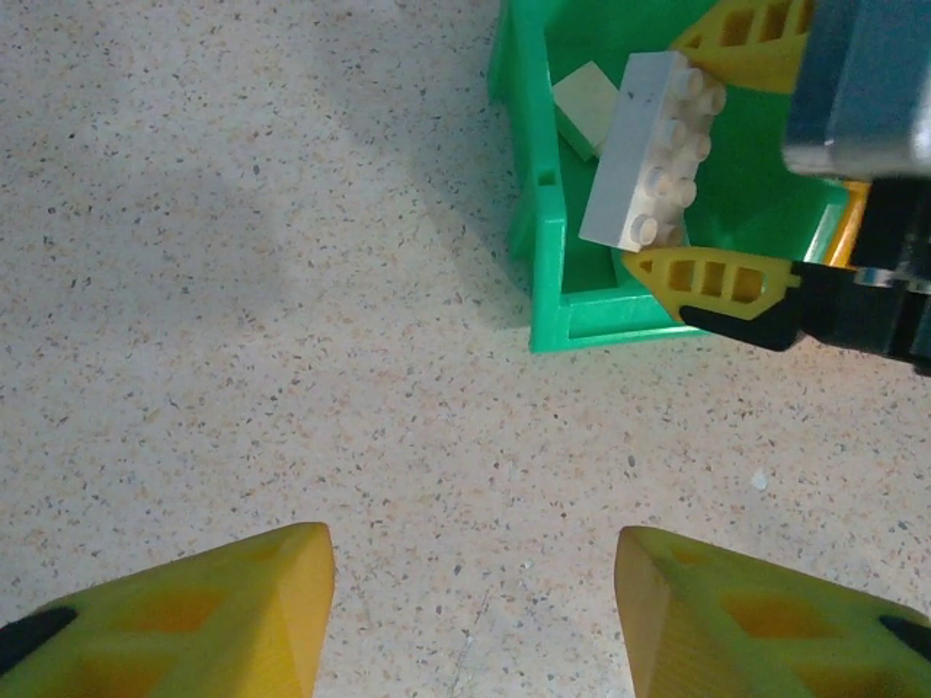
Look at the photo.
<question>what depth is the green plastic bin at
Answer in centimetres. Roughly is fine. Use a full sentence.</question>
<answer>The distance between the lens and the green plastic bin is 27 cm.</answer>
